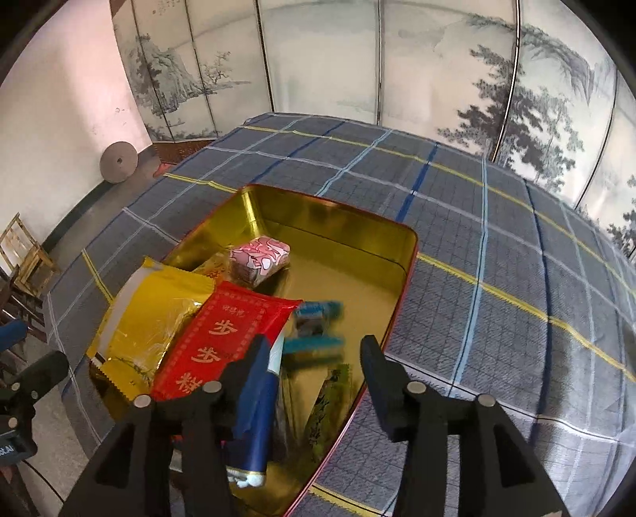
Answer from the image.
Is the gap between the camera and the spot at (371, 319) smaller than 10 cm?
1) Yes 2) No
2
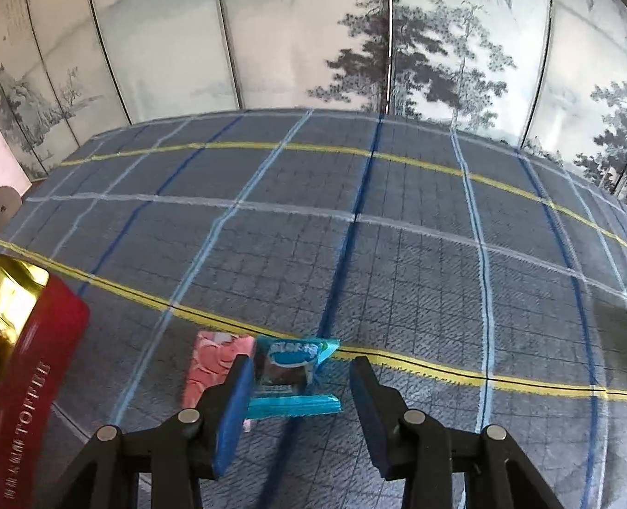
Is the gap between the camera and the spot at (521, 411) smaller than 22 cm?
1) Yes 2) No
1
